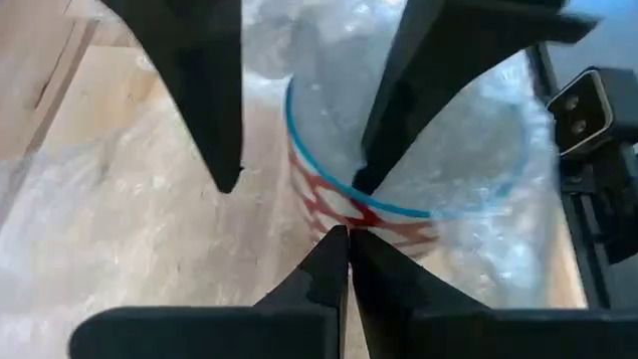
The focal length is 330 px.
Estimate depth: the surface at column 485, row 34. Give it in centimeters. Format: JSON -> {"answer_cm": 6.6}
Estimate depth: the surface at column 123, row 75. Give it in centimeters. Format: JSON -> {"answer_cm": 25.7}
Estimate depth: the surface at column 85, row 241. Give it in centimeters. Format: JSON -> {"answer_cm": 20.4}
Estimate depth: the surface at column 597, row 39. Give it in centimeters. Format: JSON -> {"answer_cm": 28.7}
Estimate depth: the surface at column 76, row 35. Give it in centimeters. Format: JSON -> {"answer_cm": 27.3}
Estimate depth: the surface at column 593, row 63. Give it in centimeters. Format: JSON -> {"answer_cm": 27.5}
